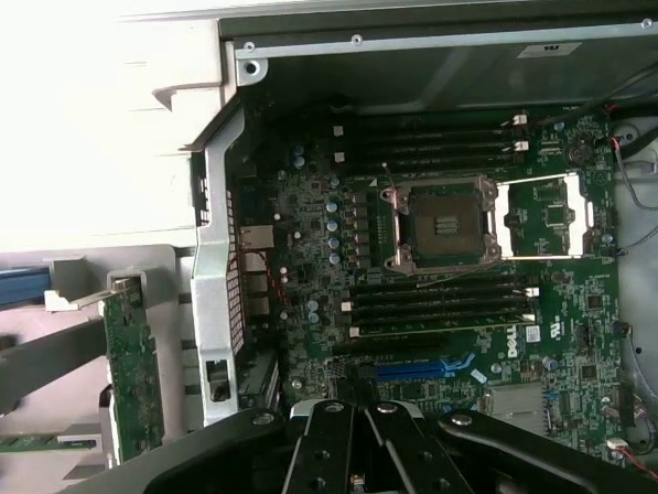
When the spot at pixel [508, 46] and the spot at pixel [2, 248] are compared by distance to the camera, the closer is the spot at pixel [508, 46].
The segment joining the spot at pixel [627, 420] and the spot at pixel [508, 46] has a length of 323 mm.
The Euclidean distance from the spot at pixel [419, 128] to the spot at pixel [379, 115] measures 34 mm.
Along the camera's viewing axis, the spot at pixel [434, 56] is 233 mm out.
